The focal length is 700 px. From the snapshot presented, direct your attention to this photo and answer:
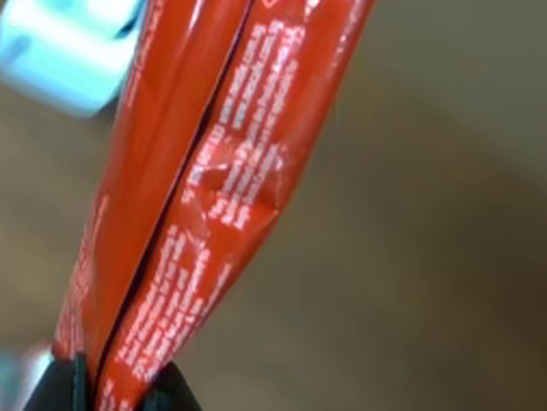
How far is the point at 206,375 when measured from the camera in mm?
474

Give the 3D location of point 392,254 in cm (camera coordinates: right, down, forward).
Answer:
(8.7, 3.6, 58.1)

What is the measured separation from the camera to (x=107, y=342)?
3.22 inches

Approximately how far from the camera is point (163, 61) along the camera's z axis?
7.7cm

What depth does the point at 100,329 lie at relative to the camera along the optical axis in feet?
0.27

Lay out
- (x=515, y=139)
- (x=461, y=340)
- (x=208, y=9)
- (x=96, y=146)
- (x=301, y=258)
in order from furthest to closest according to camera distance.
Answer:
(x=515, y=139), (x=461, y=340), (x=301, y=258), (x=96, y=146), (x=208, y=9)

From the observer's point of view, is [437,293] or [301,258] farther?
[437,293]

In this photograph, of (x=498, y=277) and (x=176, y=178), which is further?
(x=498, y=277)

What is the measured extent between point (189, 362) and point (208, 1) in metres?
0.42

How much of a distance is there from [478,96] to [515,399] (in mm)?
236

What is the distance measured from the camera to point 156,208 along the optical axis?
0.257ft

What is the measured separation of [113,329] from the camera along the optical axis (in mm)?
82

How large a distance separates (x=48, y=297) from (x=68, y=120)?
0.407 ft

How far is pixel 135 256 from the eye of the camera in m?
0.08

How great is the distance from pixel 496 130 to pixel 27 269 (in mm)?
414

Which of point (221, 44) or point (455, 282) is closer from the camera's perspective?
point (221, 44)

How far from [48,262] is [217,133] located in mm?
389

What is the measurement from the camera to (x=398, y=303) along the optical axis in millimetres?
571

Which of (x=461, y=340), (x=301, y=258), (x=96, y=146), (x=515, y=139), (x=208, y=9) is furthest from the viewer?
(x=515, y=139)

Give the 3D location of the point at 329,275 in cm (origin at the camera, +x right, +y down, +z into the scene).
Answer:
(3.8, 5.1, 54.6)

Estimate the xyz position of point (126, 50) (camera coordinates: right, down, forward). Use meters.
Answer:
(-0.093, -0.099, 0.436)

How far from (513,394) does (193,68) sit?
580 mm

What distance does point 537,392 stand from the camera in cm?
61.5
